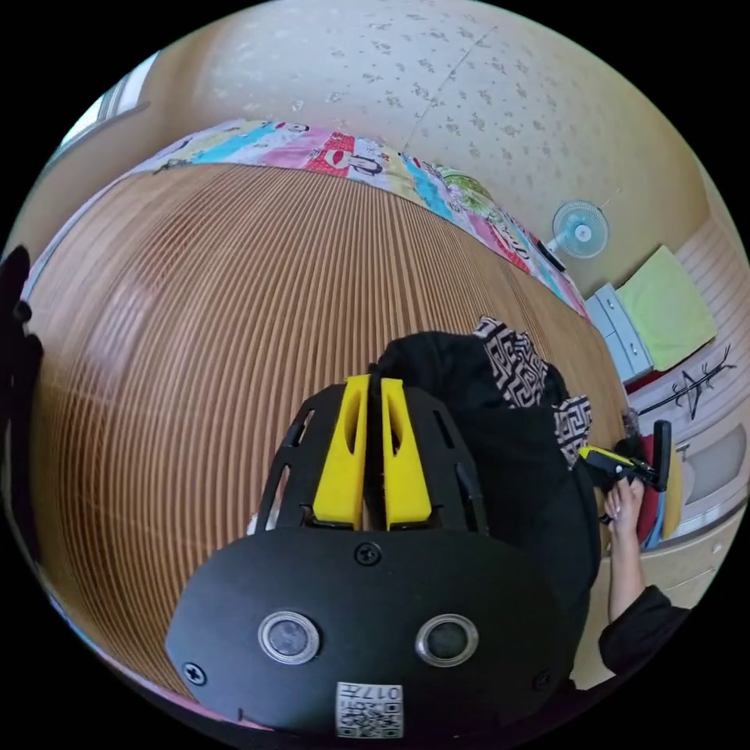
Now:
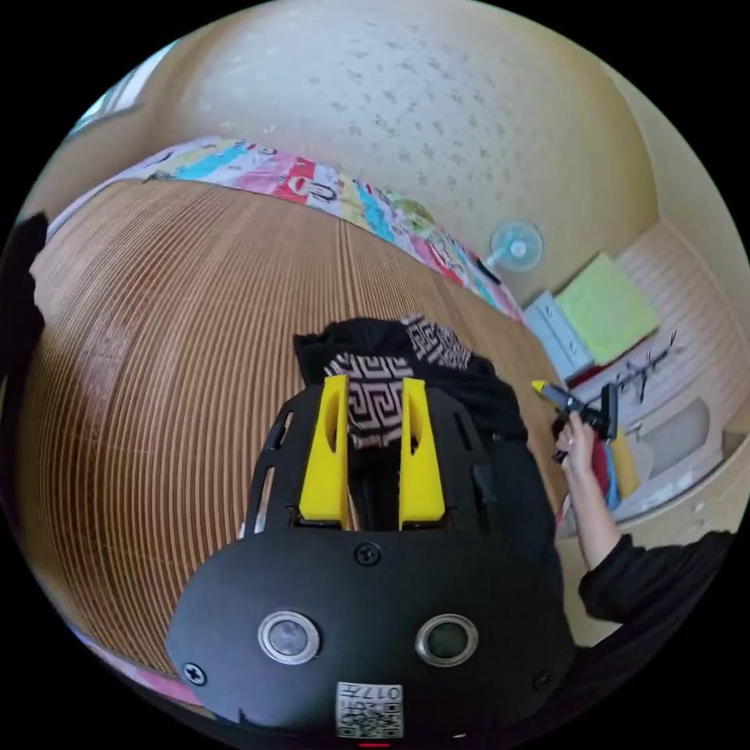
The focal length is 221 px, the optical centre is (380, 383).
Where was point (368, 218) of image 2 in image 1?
[420, 193]
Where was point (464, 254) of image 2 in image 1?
[525, 236]
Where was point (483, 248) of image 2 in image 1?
[546, 230]
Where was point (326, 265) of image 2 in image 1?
[373, 247]
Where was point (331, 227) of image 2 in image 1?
[378, 201]
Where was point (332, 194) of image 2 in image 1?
[376, 166]
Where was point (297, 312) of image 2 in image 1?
[334, 316]
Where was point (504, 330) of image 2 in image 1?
[573, 328]
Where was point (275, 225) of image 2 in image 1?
[308, 200]
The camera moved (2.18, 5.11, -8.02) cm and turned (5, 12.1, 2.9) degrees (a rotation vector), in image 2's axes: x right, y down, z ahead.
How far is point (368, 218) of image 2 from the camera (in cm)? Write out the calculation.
In image 1: (420, 193)
Lens distortion: too large to triangulate
Estimated depth: about 64.1 cm
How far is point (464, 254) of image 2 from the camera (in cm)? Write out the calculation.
In image 1: (525, 236)
Lens distortion: too large to triangulate
Estimated depth: about 119.4 cm
